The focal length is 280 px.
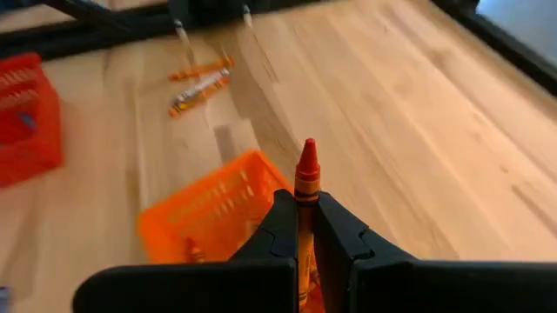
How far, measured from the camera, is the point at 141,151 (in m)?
0.321

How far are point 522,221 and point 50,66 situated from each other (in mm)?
622

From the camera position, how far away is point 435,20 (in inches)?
17.57

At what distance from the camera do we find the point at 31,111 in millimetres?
357

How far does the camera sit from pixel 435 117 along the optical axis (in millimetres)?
333

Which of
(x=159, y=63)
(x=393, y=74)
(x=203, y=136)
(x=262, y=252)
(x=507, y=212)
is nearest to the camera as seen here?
(x=262, y=252)

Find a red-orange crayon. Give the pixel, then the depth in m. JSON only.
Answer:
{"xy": [306, 165], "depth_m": 0.091}

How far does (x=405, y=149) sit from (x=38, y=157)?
1.265 ft

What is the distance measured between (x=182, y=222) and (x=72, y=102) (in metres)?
0.267

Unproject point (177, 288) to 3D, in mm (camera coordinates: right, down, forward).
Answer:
(-13, 16, 35)

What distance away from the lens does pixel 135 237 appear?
0.866 feet

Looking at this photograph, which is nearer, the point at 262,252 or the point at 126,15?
the point at 262,252

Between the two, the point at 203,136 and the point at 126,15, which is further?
the point at 126,15

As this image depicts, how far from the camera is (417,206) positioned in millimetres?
271

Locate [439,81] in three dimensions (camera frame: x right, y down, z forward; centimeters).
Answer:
(20.4, -9.9, 36.8)

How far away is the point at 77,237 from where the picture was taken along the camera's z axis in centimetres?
26.5

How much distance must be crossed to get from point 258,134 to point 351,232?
266 millimetres

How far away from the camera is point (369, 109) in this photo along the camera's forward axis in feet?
1.130
